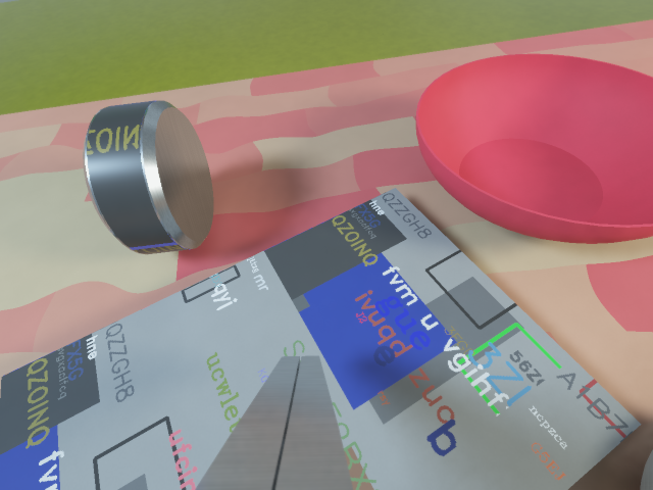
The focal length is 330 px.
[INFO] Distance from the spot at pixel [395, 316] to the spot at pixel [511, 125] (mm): 188
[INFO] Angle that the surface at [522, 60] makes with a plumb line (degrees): 7
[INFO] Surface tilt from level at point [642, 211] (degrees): 41
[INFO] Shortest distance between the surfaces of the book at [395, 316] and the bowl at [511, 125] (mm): 19
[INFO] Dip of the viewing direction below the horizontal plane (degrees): 53
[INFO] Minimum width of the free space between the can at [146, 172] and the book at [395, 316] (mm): 21
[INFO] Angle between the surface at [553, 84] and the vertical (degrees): 29
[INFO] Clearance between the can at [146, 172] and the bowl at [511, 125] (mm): 137
